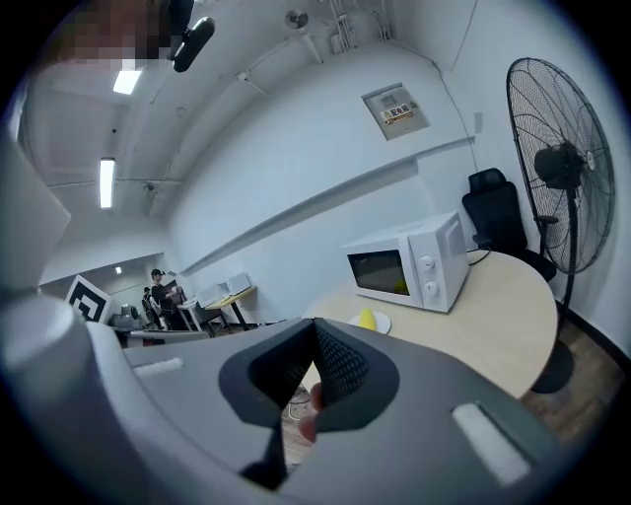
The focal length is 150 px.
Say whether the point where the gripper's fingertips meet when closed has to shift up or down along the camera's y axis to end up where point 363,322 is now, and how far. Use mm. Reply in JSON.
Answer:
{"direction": "down", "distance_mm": 192}

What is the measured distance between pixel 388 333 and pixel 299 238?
1.45 meters

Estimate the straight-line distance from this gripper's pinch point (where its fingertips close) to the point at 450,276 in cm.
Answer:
44.6

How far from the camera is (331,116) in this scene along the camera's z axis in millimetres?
1196

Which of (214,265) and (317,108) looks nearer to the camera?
(317,108)

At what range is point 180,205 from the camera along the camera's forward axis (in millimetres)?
2410

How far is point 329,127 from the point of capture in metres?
1.23

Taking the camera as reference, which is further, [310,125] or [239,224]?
[239,224]

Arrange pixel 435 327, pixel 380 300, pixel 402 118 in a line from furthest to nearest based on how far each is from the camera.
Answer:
pixel 402 118 > pixel 380 300 > pixel 435 327

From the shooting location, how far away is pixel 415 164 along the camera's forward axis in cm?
113.2

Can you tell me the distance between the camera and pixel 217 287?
2.03 m

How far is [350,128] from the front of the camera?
3.830 ft

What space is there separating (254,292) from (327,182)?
1865 millimetres

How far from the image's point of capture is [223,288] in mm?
1979

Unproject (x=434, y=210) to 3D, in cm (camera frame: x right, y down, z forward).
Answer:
(110.4, -33.7, 114.6)

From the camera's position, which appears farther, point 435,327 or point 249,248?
point 249,248

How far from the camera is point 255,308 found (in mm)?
2209

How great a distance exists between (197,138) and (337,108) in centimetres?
205.6

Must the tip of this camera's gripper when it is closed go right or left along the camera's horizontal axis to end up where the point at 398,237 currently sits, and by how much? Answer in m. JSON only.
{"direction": "right", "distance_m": 0.255}

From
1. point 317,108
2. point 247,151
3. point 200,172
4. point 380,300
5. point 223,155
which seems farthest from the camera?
point 200,172

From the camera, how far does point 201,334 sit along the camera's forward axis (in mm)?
149

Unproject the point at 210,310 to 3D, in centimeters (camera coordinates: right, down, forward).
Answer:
(-188.0, 113.6, 221.7)

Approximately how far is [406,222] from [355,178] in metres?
0.65

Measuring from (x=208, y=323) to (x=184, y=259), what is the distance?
4.849 feet

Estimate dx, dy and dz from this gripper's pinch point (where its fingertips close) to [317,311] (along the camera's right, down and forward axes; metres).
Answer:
(0.019, 0.264, 0.590)

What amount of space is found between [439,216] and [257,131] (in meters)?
2.05

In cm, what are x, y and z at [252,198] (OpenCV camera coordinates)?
(-76.4, -58.8, 168.8)
